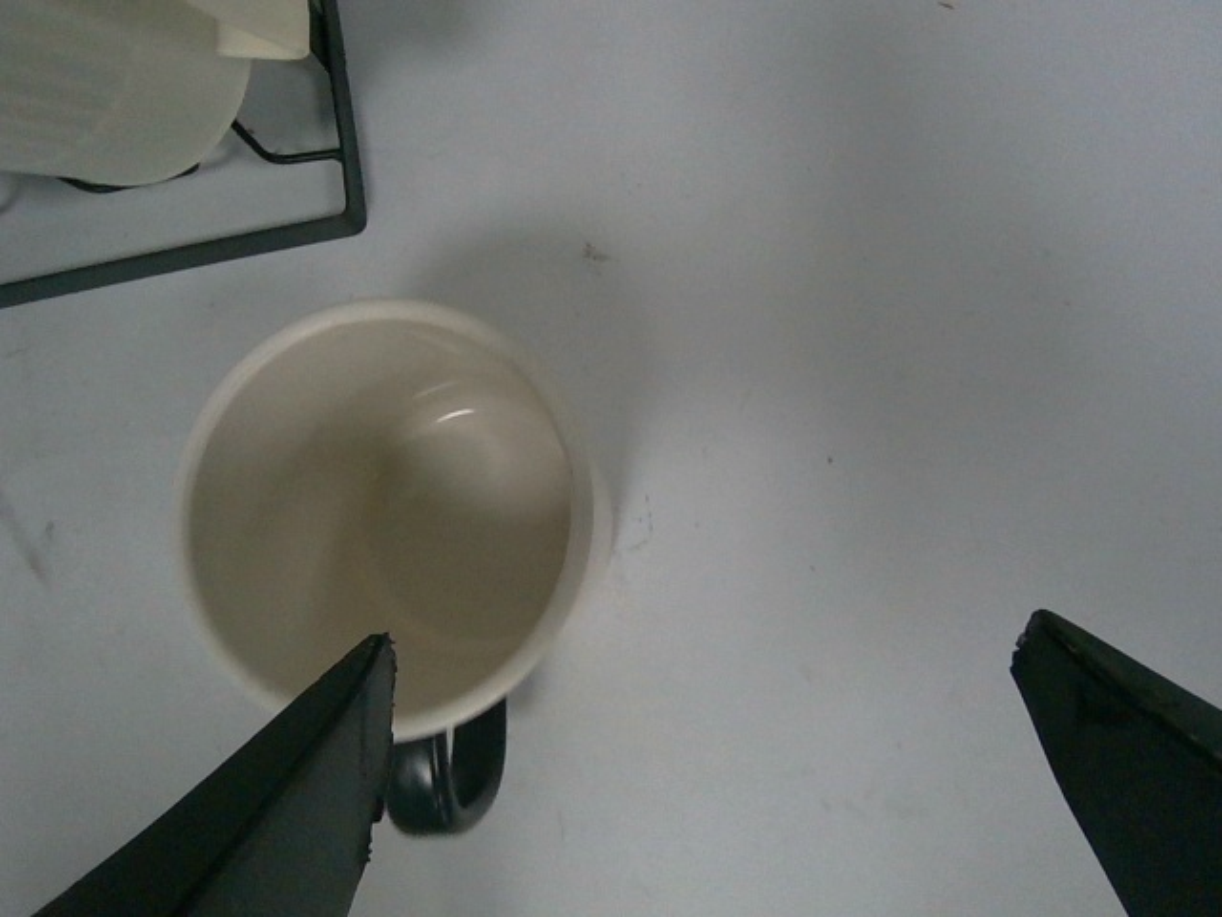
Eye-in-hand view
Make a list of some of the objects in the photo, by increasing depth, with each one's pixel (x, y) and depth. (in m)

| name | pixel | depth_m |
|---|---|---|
| white cup | [121, 92] | 0.168 |
| white cup | [405, 470] | 0.255 |
| black wire rack | [327, 41] | 0.270 |

